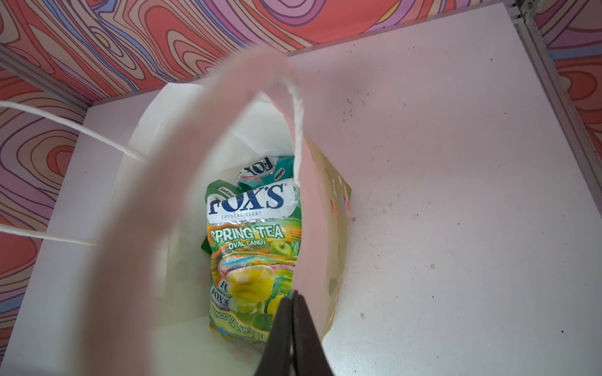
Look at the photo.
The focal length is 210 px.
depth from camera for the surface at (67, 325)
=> about 453 millimetres
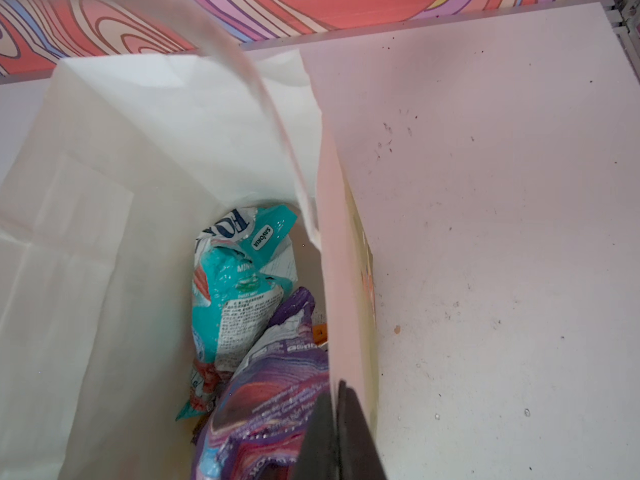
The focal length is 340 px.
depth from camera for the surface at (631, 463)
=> about 284 millimetres
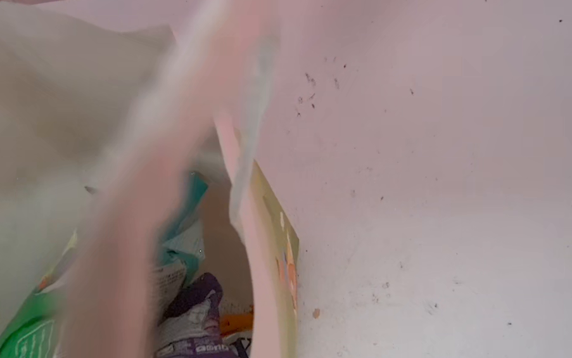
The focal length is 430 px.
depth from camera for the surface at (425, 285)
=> about 371 millimetres
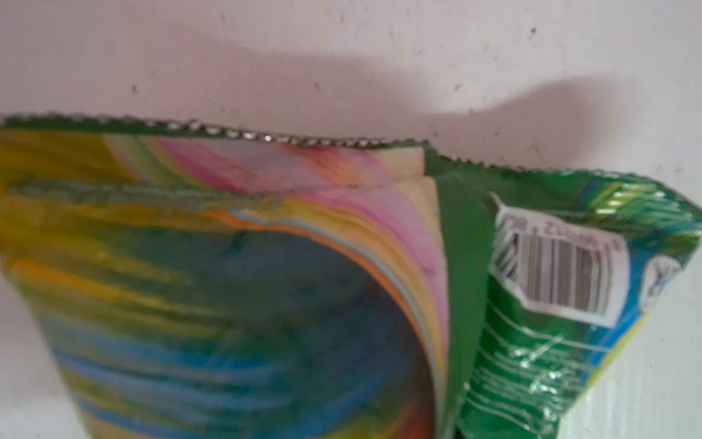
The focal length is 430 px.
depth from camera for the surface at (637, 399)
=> about 131 millimetres
